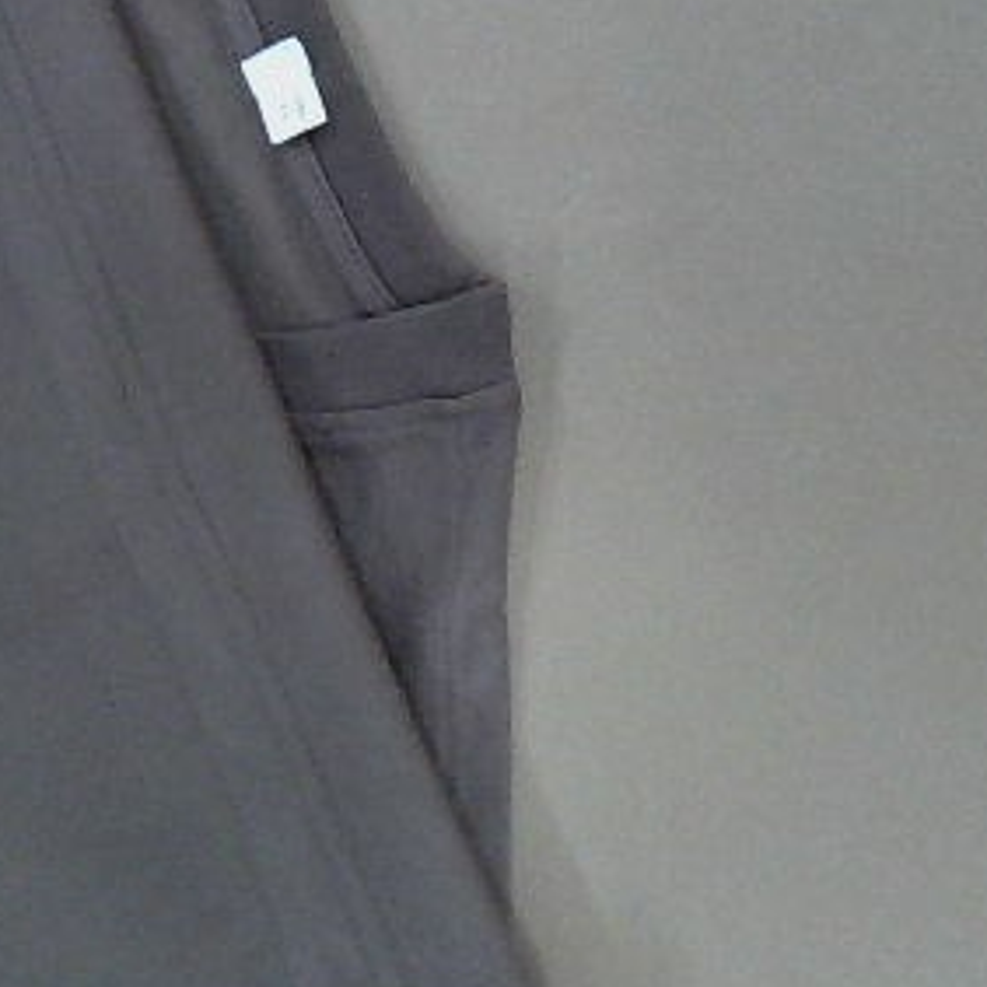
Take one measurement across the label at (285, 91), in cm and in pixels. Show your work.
Actual size ≈ 1.8 cm
Opposite edges: (268, 48), (302, 132)
Apparent size = √((302 − 268)² + (132 − 48)²) = 91 px
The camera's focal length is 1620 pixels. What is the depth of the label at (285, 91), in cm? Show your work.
Distance = focal length × actual size / apparent size = 1620 × 1.8 / 91 = 32.0 cm
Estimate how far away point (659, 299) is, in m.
0.299
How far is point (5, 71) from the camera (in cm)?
33.9
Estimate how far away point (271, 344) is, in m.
0.321
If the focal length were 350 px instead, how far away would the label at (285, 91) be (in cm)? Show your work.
Distance = focal length × actual size / apparent size = 350 × 1.8 / 91 = 6.9 cm
